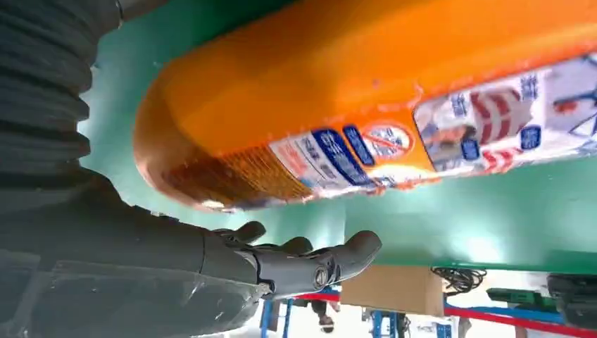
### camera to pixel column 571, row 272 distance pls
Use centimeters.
It's roughly 59.8cm from the lens.

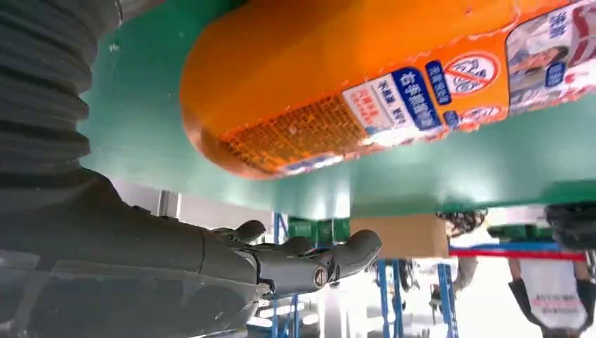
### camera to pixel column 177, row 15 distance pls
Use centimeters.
It's roughly 14.9cm from the lens.

